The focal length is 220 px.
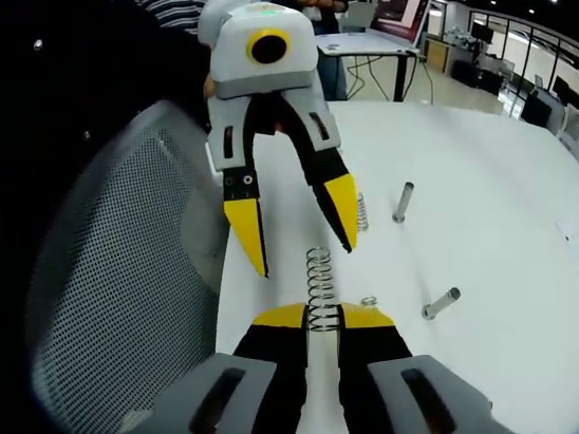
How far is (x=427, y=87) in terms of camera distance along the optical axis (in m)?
2.665

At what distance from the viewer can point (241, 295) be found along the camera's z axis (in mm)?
228

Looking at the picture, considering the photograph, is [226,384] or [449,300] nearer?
[226,384]

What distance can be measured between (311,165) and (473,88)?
17.425ft

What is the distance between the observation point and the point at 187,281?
0.778ft

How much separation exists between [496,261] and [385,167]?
22.8 cm

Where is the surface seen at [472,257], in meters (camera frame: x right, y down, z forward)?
(0.227, 0.054, 0.208)

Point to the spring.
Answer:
[321,281]

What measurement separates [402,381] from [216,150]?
155 mm

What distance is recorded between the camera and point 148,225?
0.207 metres

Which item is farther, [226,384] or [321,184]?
[321,184]

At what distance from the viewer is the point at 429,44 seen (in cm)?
307.7

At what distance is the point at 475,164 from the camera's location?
31.5 centimetres

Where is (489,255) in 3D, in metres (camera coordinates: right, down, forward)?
(0.258, 0.055, 0.202)

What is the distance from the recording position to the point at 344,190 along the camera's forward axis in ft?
0.468

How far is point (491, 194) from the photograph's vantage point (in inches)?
10.34

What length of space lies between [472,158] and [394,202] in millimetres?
243

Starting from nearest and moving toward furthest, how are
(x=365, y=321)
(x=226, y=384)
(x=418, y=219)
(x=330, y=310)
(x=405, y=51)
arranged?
(x=226, y=384), (x=365, y=321), (x=330, y=310), (x=418, y=219), (x=405, y=51)
